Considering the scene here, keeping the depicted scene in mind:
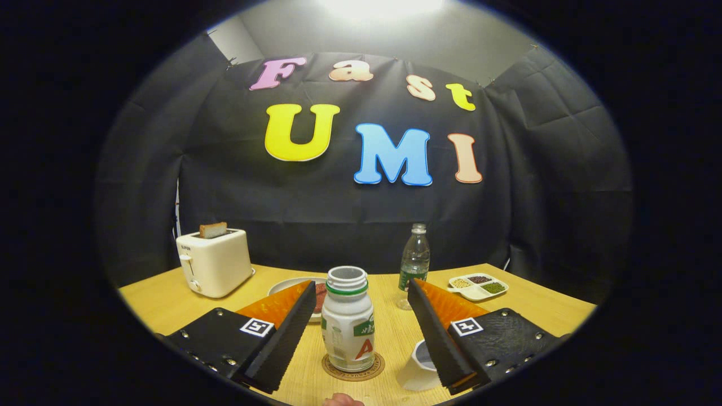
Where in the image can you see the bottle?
(348,321)

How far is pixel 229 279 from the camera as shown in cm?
30.4

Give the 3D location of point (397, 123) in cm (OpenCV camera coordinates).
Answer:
(14.5, -46.0, 76.0)

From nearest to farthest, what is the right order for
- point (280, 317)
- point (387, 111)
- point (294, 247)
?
point (280, 317) < point (294, 247) < point (387, 111)

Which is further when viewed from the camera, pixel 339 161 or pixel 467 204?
pixel 467 204

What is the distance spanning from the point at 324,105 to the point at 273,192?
1.609 ft

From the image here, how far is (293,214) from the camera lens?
66.2 centimetres

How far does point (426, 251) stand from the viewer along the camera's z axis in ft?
1.077

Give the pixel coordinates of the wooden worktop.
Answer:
[169,301]

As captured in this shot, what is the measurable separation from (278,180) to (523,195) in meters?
1.207

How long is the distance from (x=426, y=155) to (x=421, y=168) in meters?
0.080

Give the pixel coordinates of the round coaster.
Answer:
[355,375]

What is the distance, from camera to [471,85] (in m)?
0.847

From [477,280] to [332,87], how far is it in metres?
1.064

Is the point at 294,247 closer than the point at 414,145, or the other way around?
the point at 294,247

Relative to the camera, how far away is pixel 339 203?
2.302ft

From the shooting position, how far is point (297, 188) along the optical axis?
0.668 m

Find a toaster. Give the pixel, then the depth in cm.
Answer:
(214, 262), 26.3 cm

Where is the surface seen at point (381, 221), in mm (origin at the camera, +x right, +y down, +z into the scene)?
(60, 52, 734)

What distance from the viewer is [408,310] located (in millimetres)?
319

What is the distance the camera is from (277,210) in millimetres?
648
